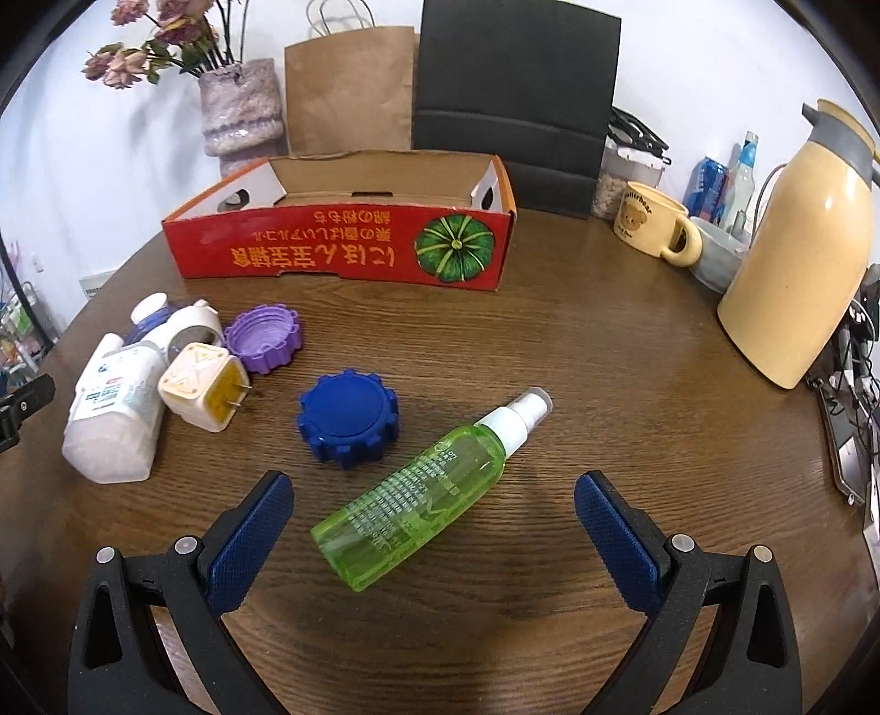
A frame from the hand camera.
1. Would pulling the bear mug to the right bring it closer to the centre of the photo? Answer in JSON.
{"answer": "no"}
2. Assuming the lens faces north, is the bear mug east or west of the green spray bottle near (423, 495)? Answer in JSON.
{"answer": "east"}
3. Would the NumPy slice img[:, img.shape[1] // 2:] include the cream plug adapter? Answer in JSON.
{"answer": "no"}
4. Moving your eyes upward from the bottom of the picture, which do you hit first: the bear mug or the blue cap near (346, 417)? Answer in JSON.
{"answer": "the blue cap"}
